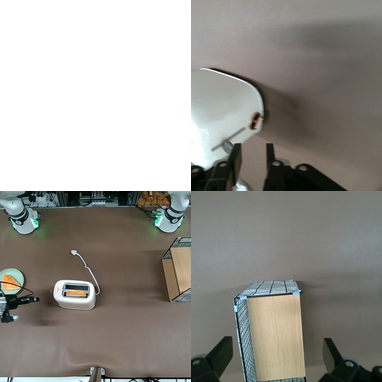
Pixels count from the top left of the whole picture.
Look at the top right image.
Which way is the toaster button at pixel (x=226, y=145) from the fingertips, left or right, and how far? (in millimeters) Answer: 52 millimeters to the left.
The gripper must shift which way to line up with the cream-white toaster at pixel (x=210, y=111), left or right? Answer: Left.
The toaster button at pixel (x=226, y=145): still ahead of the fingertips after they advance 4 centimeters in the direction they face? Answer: Yes.
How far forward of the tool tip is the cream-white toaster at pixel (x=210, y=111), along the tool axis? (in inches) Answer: 3.6 inches.
